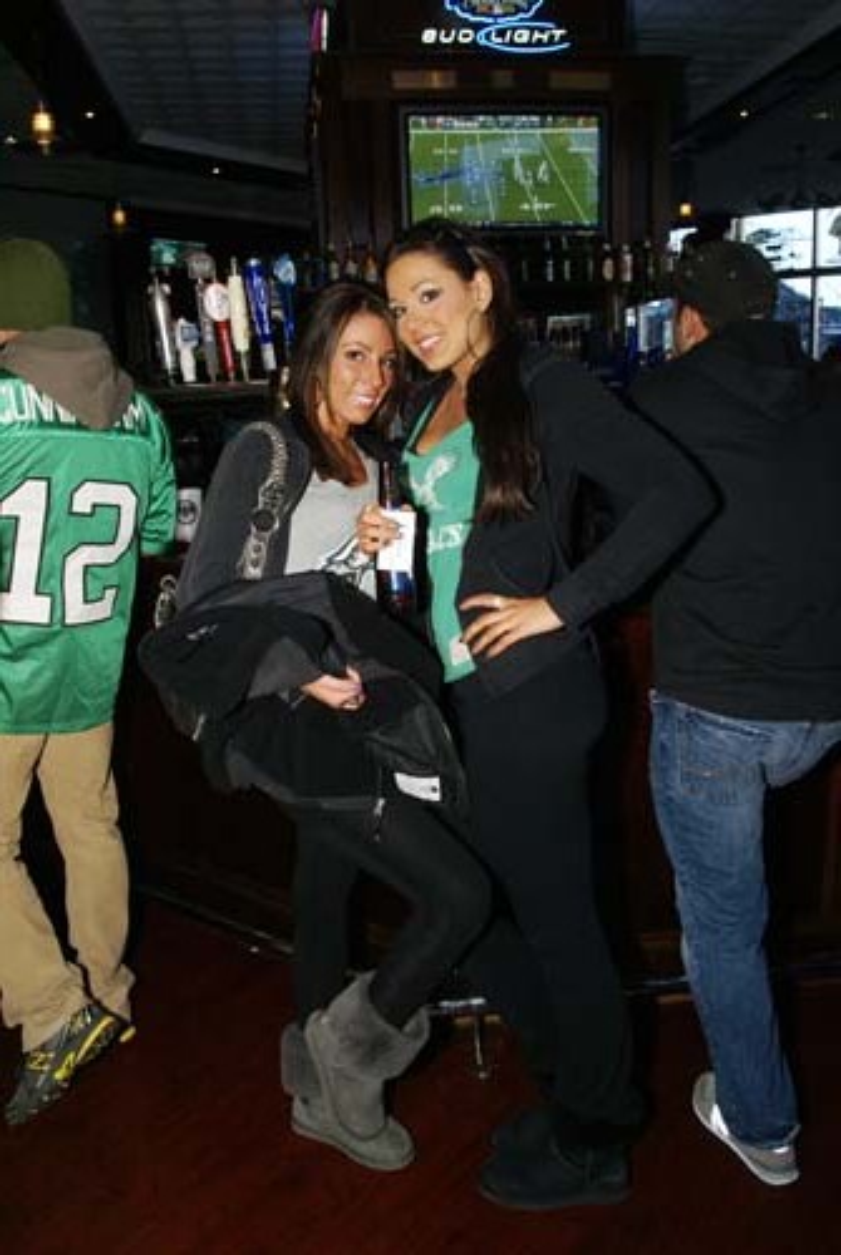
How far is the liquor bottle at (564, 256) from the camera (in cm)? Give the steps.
Edge pixels: (565, 236), (565, 283)
Real span across the line of sight: about 25.4 cm
Span in the image = 283 - 236 = 47 px
Focal length: about 940 px
Distance from the camera = focal length * real span / span in the image = 940 * 25.4 / 47 = 508.0 cm
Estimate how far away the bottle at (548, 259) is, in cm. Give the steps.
Edge pixels: (549, 235), (549, 283)
Real span across the line of sight: about 25.9 cm
Span in the image = 283 - 235 = 48 px
Distance from the camera = focal length * real span / span in the image = 940 * 25.9 / 48 = 507.2 cm
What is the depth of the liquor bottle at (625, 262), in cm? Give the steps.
Edge pixels: (625, 243), (625, 286)
Real span across the line of sight: about 22.6 cm
Span in the image = 286 - 243 = 43 px
Distance from the camera = focal length * real span / span in the image = 940 * 22.6 / 43 = 494.0 cm
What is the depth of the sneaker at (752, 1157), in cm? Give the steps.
Edge pixels: (692, 1091), (798, 1178)
Real span across the line of sight: about 27.7 cm
Span in the image = sqrt((798 - 692)^2 + (1178 - 1091)^2) = 137 px
Distance from the camera = focal length * real span / span in the image = 940 * 27.7 / 137 = 190.1 cm
